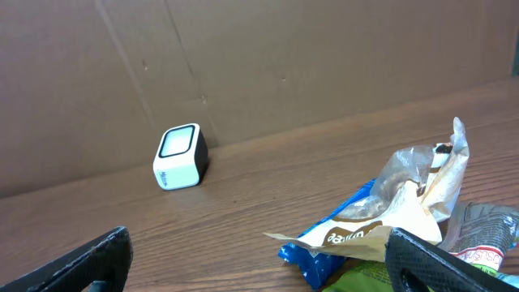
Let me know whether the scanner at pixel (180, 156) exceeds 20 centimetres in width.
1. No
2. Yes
1
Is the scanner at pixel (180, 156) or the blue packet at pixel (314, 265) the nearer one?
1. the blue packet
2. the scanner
1
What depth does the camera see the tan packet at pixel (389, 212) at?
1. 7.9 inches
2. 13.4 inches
1
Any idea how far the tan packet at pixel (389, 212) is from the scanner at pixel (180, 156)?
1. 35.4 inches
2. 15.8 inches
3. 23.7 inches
2
